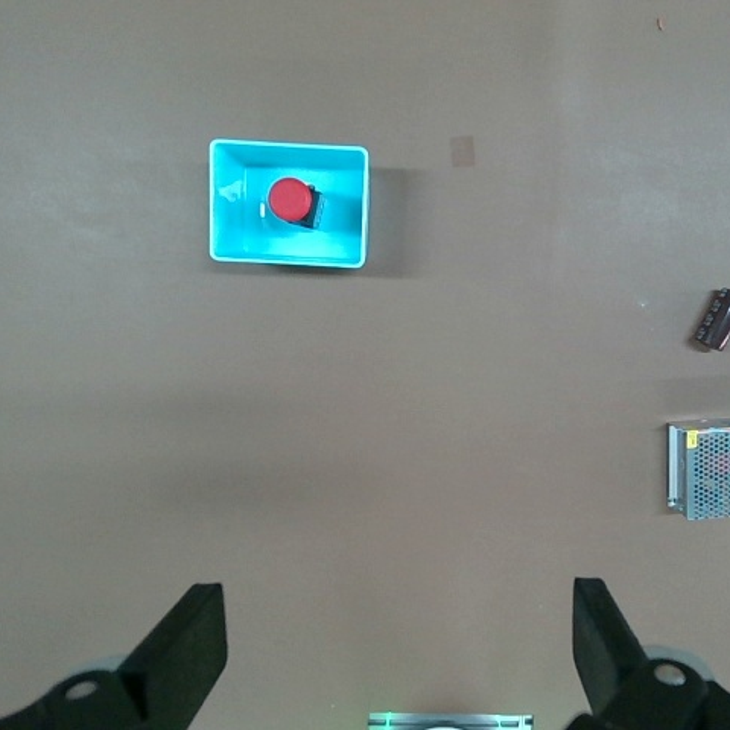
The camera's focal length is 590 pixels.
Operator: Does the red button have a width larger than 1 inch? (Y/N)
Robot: Y
